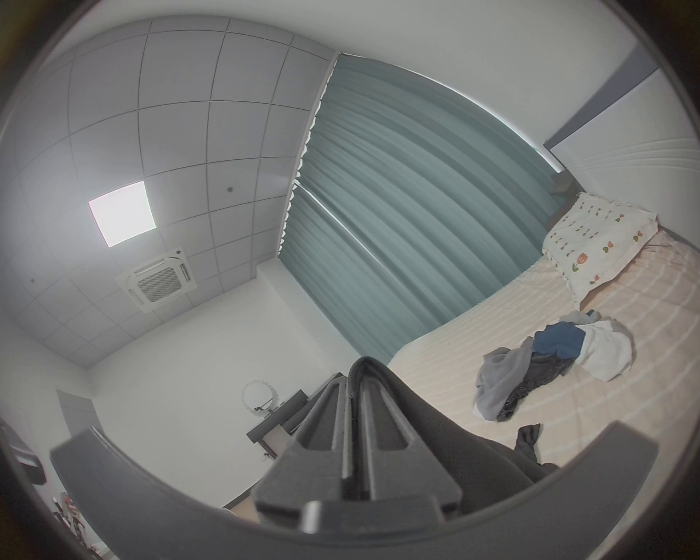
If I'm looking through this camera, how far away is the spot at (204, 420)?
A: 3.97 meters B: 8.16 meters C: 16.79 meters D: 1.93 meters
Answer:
D
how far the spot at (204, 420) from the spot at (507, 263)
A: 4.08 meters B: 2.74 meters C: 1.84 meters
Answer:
A
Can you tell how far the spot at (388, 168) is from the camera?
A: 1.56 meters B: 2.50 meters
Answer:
A
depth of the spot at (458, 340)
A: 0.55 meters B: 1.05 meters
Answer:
B
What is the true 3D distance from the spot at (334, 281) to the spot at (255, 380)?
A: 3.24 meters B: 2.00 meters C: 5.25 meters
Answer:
B
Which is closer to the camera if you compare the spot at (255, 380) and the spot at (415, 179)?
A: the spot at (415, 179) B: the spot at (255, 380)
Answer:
A
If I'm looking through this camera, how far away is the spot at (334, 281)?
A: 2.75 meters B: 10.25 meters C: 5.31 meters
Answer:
A
